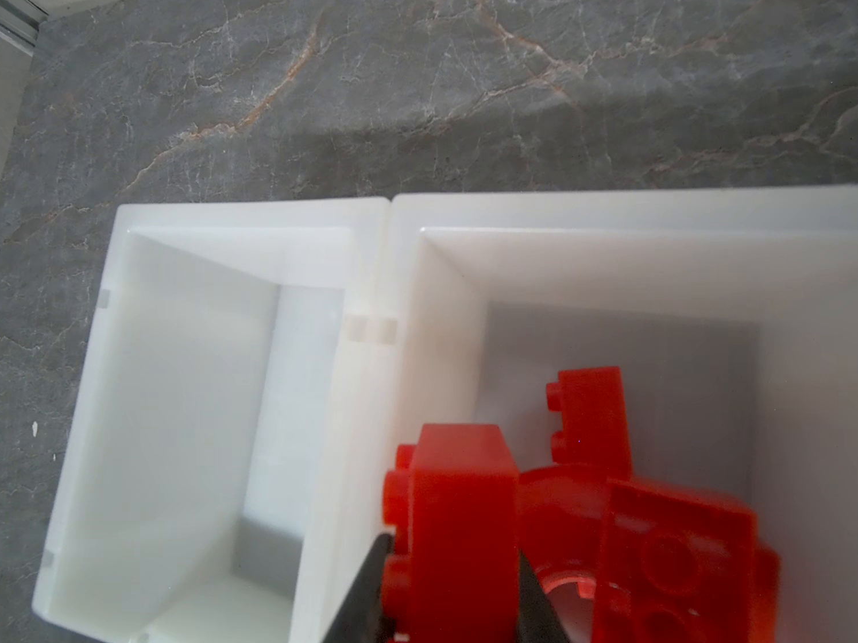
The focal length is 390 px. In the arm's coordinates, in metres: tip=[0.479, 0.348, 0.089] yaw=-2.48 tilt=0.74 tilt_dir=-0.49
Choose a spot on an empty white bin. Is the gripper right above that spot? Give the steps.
Empty white bin: pixel (219, 218)
Spot straight below the gripper: (502, 496)
Gap right in the picture ≈ -0.075 m
Gap up in the picture ≈ 0.093 m
Picture right, in the arm's axes = (cos(yaw), sin(yaw)) = (cos(-2.48), sin(-2.48)) = (-0.789, -0.614)
Picture up, in the arm's axes = (-sin(yaw), cos(yaw)) = (0.614, -0.789)
Move = gap right × picture right + gap up × picture up = -0.075 × (-0.789, -0.614) + 0.093 × (0.614, -0.789) = (0.116, -0.027) m
Target = tip + move = (0.479, 0.348) + (0.116, -0.027) = (0.595, 0.321) m
Length of the move = √(0.116² + (-0.027)²) = 0.119 m
Lined up (within 0.02 m)? 0.119 ≥ 0.02, so no
